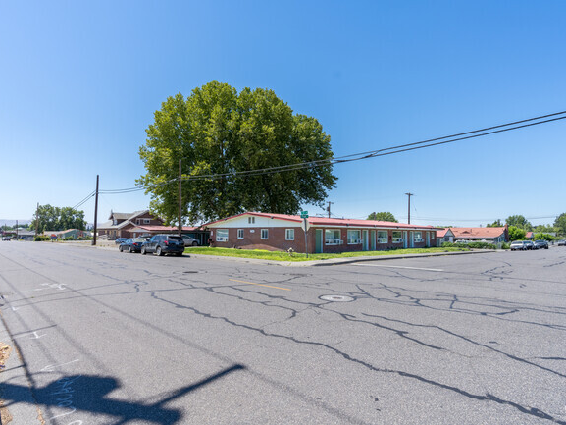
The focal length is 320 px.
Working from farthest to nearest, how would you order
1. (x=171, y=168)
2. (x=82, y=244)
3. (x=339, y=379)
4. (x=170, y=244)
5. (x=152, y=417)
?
(x=82, y=244), (x=171, y=168), (x=170, y=244), (x=339, y=379), (x=152, y=417)

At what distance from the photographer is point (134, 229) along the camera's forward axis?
55.9m

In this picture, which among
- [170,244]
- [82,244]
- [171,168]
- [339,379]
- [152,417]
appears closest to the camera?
[152,417]

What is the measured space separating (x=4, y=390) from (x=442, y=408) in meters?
4.94

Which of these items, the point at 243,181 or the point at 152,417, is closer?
the point at 152,417

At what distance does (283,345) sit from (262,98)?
35.4 m

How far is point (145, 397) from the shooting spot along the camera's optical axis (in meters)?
3.43

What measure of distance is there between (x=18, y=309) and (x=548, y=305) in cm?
1315

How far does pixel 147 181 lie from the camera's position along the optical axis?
3695cm

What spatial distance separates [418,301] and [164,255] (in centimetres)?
2243

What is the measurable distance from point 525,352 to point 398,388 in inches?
101

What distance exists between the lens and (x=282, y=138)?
3785 cm

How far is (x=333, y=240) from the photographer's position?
30.8m

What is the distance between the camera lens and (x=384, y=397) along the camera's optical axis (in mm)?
3499

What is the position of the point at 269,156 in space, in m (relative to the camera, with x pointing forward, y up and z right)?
(35.46, 6.26, -1.58)

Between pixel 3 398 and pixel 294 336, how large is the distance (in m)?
3.92

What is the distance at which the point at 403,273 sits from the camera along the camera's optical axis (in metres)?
15.3

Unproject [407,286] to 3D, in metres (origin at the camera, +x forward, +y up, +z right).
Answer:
(11.26, -2.56, 4.33)

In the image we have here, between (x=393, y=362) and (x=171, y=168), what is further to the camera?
(x=171, y=168)

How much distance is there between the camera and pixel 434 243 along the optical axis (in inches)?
1910

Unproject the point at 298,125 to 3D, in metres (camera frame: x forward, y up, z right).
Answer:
(40.52, 11.12, 1.93)

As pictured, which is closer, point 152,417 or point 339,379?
point 152,417

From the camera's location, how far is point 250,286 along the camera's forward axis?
1075 centimetres
